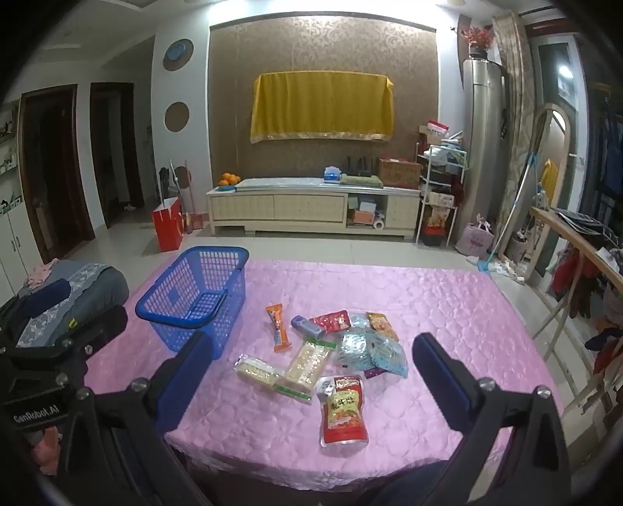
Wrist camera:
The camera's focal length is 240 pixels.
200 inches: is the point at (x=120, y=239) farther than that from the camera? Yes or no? no
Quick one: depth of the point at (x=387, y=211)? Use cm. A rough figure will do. Around 174 centimetres.
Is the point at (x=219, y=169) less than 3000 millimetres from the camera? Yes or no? yes
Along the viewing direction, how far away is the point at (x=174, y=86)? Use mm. Maybe 1469 millimetres.
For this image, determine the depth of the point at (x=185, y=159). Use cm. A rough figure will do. The camera is 186 centimetres from the point at (x=185, y=159).
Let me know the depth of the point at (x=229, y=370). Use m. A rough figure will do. The point at (x=229, y=370) sits about 0.40 metres away.
